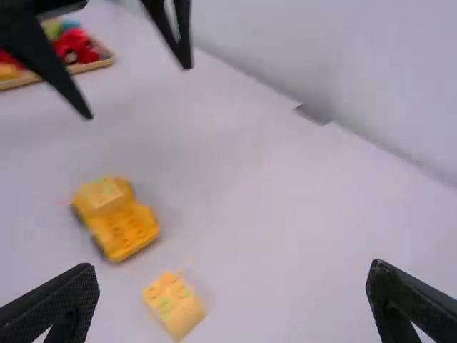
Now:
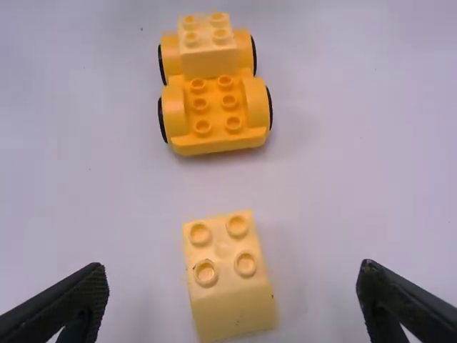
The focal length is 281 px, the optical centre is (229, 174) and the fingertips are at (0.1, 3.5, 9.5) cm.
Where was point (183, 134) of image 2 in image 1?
[117, 250]
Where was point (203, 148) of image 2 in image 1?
[130, 252]
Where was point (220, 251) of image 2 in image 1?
[167, 293]
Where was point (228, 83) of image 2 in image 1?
[125, 212]
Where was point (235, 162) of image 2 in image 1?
[148, 251]
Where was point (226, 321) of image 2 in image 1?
[183, 323]
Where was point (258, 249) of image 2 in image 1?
[184, 283]
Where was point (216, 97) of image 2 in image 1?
[123, 223]
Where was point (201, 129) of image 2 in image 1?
[125, 243]
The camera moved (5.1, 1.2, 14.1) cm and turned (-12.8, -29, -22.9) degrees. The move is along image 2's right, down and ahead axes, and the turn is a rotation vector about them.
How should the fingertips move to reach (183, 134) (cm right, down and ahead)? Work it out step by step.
In image 1: (117, 250)
Lens distortion: small
Corrected for the turn = (117, 250) rotated by (12.8, 29, 22.9) degrees = (256, 165)
Shift in x = 256 - 183 = 73 px
Pixels from centre = 256 - 229 = 27 px
Depth = (focal length · move right - pixels from centre · move ahead) / shift = (281 · 5.1 - 27 · 14.1) / 73 = (1433.1 - 380.7) / 73 = 1052.4 / 73 = 14.4 cm
Right of the camera = (x - centre x) · depth / focal length = (183 - 229) · 14.4 / 281 = -2.4 cm
Down from the camera = (y - centre y) · depth / focal length = (134 - 174) · 14.4 / 281 = -2.0 cm
Offset = (right, down, depth) - fingertips = (-2.4, -2.0, 14.4) - (0.1, 3.5, 9.5) = (-2.5, -5.5, 4.9) cm
Between the fingers? no
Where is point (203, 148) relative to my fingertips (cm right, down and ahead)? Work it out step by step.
In image 1: (130, 252)
Lens distortion: small
Corrected for the turn = (130, 252) rotated by (12.8, 29, 22.9) degrees = (266, 172)
Shift in x = 266 - 203 = 63 px
Pixels from centre = 266 - 229 = 37 px
Depth = (focal length · move right - pixels from centre · move ahead) / shift = (281 · 5.1 - 37 · 14.1) / 63 = (1433.1 - 521.7) / 63 = 911.4 / 63 = 14.5 cm
Right of the camera = (x - centre x) · depth / focal length = (203 - 229) · 14.5 / 281 = -1.3 cm
Down from the camera = (y - centre y) · depth / focal length = (148 - 174) · 14.5 / 281 = -1.3 cm
Offset = (right, down, depth) - fingertips = (-1.3, -1.3, 14.5) - (0.1, 3.5, 9.5) = (-1.4, -4.8, 5.0) cm
Between the fingers? no
